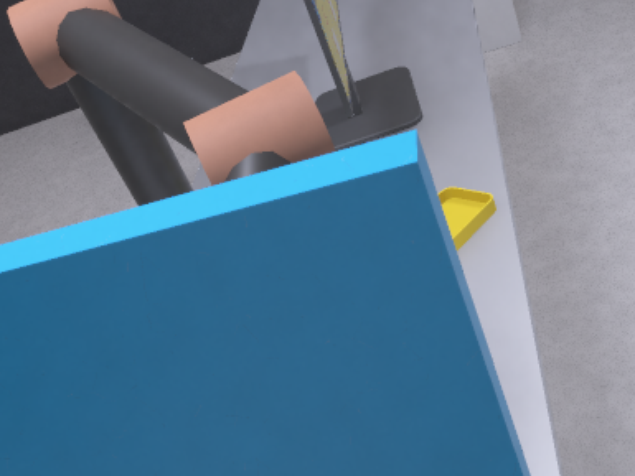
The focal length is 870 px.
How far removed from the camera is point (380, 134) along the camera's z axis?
1339 millimetres

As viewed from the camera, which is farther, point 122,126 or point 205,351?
point 122,126

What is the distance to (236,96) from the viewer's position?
0.65 meters

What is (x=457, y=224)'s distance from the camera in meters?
1.08

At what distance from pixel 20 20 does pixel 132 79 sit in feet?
0.52

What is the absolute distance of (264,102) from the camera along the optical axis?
616mm

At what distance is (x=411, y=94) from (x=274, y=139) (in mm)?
833

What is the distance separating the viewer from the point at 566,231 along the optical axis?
236.0 cm

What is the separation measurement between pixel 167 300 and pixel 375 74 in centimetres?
126.7

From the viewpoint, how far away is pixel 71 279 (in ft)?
0.96

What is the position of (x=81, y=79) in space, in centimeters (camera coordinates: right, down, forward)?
(-22.7, -15.2, 82.3)

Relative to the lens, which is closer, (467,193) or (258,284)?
(258,284)

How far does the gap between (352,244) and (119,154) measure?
656 millimetres

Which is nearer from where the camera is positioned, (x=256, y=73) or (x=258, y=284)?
(x=258, y=284)

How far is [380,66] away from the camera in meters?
1.56

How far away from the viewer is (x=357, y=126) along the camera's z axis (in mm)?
1382

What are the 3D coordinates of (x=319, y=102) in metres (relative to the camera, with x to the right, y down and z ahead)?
(0.003, -0.234, 1.505)
